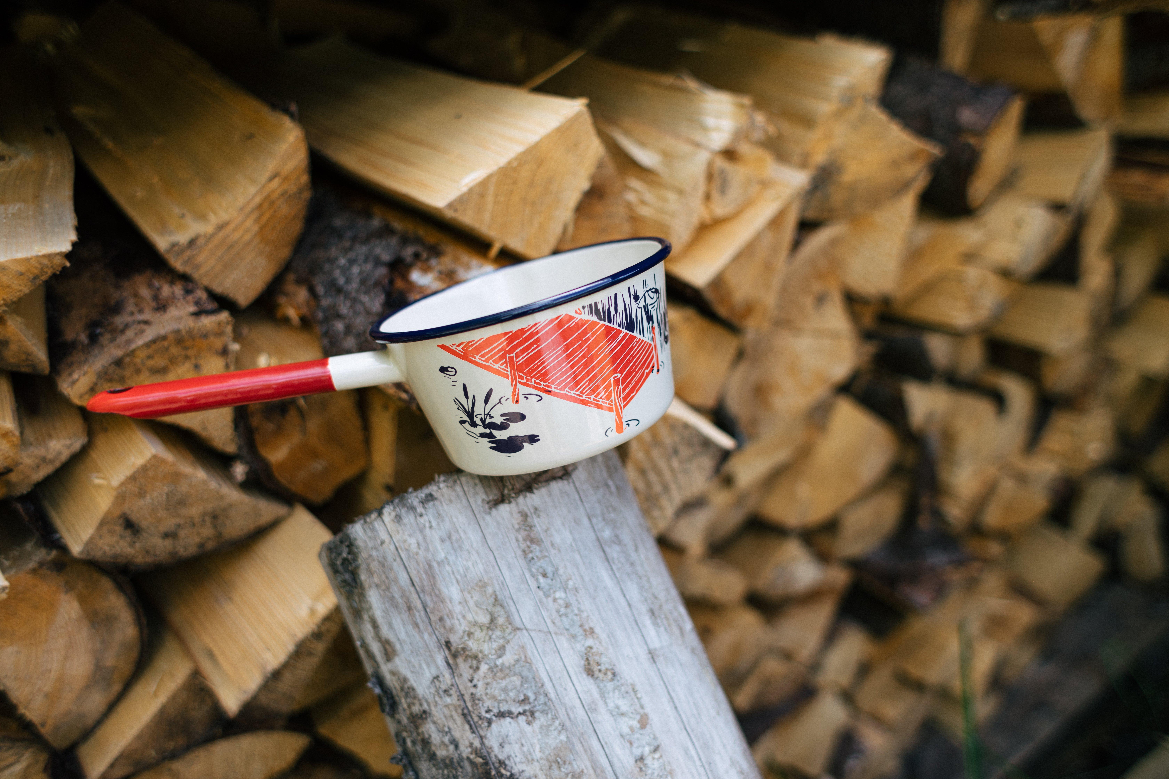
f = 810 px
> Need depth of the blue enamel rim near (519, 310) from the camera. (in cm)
Around 39.0 cm
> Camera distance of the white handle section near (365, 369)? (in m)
Around 0.432 m
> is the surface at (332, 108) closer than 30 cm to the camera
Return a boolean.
False
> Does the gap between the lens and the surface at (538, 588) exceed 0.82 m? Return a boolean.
False
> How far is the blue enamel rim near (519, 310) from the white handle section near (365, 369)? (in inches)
Around 3.9 in
